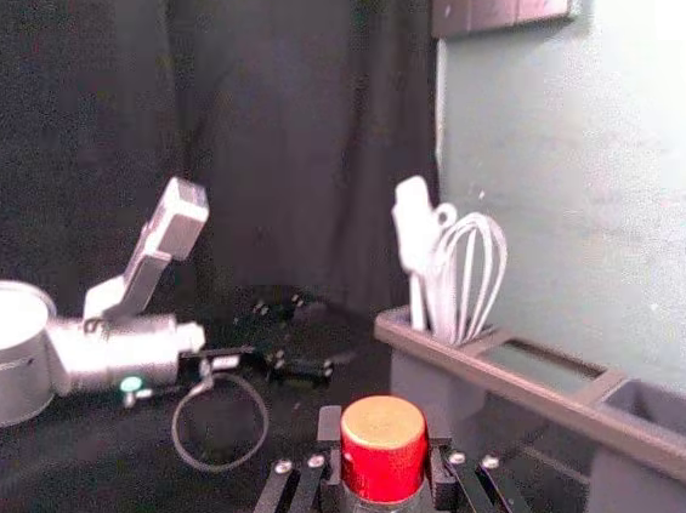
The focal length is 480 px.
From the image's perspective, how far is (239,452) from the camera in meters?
0.450

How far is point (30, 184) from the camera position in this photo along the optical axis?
67.0 centimetres

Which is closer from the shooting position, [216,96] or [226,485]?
[226,485]

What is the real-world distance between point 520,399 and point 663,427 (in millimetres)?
77

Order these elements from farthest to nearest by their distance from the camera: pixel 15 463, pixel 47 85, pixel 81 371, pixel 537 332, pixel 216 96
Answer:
pixel 537 332 > pixel 216 96 > pixel 47 85 > pixel 15 463 > pixel 81 371

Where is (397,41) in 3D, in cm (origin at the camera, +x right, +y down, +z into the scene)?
(10.1, -39.6, 86.7)

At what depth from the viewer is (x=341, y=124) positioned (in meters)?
0.872

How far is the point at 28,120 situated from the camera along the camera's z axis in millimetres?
647

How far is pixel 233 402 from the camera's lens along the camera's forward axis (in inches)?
20.73

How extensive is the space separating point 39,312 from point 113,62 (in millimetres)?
464

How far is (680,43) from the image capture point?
0.631 m

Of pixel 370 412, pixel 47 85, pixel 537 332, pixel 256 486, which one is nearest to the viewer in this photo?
pixel 370 412

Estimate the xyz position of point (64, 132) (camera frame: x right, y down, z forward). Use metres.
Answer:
(-0.392, -0.175, 0.670)

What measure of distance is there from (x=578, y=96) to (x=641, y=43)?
4.21 inches

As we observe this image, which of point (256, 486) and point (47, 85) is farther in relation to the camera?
point (47, 85)

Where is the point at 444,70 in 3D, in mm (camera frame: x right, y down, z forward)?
(197, -359, 911)

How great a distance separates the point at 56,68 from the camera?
0.645 m

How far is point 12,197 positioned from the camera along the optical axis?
0.663 meters

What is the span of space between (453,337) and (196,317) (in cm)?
53.4

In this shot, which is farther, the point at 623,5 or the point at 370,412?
the point at 623,5

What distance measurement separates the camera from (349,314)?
0.791 metres

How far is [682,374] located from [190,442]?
69.7 cm

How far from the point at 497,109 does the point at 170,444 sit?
73.9 cm
